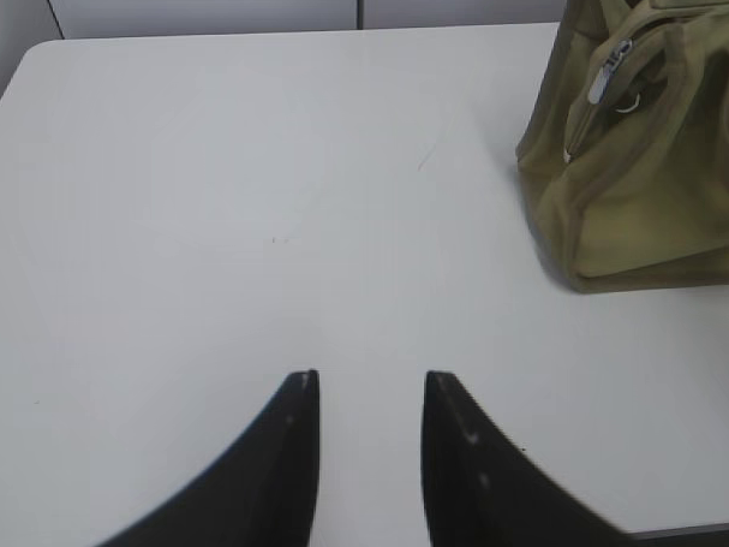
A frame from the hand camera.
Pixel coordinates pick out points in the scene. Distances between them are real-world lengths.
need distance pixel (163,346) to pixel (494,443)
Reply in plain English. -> Estimated: 33.6cm.
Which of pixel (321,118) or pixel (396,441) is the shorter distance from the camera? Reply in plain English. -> Pixel (396,441) is closest.
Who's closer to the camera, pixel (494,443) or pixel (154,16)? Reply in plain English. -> Pixel (494,443) is closest.
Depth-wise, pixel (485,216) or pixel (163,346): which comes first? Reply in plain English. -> Pixel (163,346), by the look of it.
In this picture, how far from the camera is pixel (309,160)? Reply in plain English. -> Around 51.2cm.
